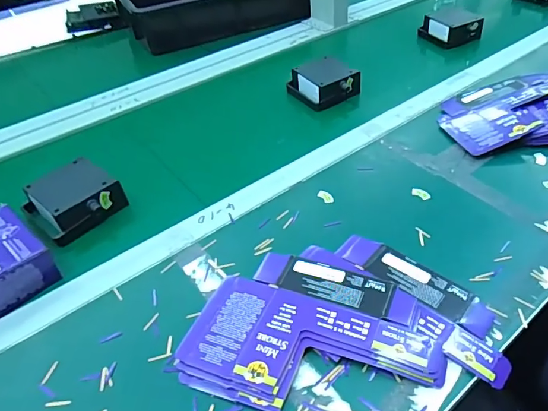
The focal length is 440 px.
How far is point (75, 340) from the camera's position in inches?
16.69

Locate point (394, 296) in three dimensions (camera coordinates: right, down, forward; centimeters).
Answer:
(11.3, 8.6, 40.1)

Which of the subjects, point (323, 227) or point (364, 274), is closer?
point (364, 274)

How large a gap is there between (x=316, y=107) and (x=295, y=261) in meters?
0.319

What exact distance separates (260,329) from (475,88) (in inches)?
20.46

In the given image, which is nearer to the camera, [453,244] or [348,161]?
[453,244]

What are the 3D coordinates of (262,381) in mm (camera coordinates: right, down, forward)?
(-9, 143, 359)

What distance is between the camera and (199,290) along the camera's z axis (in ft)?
1.478

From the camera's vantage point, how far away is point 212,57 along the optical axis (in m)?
0.872

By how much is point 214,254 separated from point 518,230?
336 millimetres

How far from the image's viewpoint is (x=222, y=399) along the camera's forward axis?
1.191 feet

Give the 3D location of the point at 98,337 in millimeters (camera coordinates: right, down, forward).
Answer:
(-159, 121, 421)

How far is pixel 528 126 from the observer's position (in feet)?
1.811

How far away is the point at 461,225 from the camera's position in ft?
1.552

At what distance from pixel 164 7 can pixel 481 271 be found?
0.728m

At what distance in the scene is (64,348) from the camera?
0.419m

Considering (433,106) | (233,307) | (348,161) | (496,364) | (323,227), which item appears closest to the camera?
(496,364)

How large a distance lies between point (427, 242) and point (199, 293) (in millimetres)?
245

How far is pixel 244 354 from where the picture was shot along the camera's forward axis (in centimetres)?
37.9

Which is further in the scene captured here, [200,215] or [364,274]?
[200,215]

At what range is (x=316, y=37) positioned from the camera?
2.910ft

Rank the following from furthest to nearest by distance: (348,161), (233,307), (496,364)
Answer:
(348,161) > (233,307) > (496,364)

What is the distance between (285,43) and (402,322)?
66.8 cm
